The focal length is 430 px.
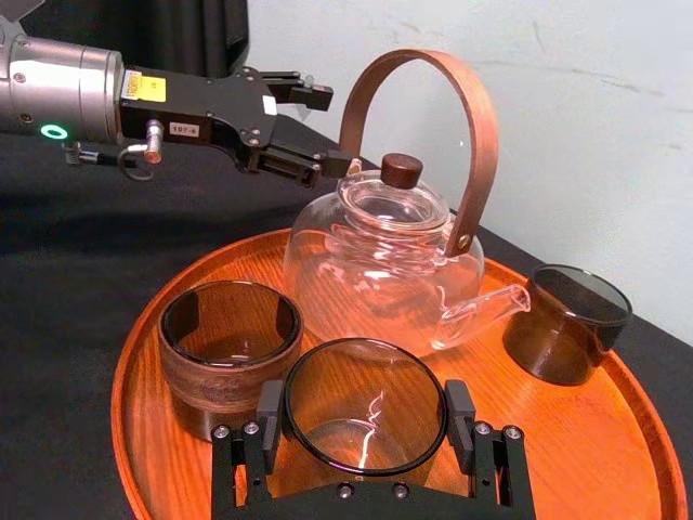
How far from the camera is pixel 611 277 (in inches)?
16.78

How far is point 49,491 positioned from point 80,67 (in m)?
0.23

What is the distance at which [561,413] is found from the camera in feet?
0.91

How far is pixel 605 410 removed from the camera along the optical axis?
285 mm

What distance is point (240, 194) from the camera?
0.49 meters

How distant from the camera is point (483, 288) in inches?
15.31

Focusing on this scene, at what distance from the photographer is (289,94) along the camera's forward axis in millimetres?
349

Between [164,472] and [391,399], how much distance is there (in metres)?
0.12

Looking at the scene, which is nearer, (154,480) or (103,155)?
(154,480)

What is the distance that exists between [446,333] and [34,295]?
0.958 ft

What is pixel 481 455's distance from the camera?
5.81 inches

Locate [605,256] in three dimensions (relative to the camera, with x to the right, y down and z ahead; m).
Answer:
(0.258, -0.011, 0.426)

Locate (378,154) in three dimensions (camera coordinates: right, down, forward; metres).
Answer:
(0.045, -0.172, 0.654)

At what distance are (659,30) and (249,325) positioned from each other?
15.94 inches

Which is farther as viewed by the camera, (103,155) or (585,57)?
(585,57)

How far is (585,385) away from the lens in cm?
30.2

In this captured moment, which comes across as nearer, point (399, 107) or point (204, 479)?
point (204, 479)

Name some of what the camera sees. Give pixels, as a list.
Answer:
- glass (366, 379)
